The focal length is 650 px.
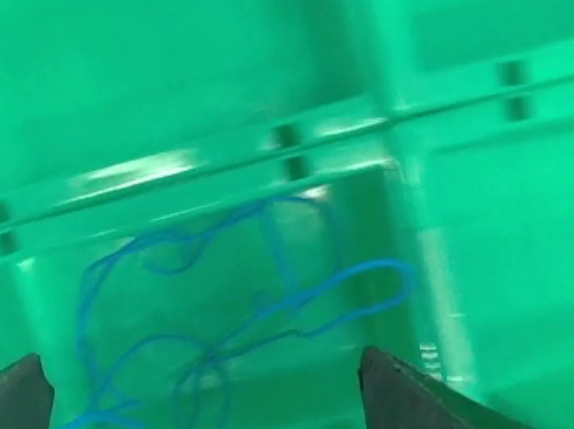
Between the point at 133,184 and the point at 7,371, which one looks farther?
the point at 133,184

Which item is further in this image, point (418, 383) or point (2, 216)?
point (2, 216)

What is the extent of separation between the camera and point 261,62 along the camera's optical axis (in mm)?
265

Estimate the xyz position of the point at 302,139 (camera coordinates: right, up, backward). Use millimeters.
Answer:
(4, 21, -191)

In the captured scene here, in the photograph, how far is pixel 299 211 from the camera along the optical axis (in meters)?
0.266

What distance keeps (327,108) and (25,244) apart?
0.317ft

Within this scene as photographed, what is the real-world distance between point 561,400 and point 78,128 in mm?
218

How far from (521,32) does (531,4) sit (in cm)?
1.1

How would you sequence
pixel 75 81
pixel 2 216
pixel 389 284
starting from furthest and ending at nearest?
pixel 75 81 → pixel 389 284 → pixel 2 216

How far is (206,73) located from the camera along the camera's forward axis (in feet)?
0.865

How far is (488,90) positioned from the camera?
0.618 feet

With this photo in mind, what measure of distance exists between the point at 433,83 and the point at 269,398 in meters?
0.146

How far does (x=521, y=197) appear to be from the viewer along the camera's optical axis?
27.1cm

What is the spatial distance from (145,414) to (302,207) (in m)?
0.110

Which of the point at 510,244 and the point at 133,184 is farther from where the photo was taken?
the point at 510,244

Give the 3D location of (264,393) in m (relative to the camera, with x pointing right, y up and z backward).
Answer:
(-0.009, -0.075, -0.267)

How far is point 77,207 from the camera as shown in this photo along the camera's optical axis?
0.186 meters

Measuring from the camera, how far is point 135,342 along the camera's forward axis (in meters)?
0.264

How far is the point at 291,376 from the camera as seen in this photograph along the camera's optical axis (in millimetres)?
268

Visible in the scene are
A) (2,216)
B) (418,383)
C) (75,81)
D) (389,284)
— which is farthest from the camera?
(75,81)

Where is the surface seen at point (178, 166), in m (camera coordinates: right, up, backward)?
(-0.032, 0.014, -0.189)

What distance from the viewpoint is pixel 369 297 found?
0.879 feet

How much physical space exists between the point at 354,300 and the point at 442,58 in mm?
101
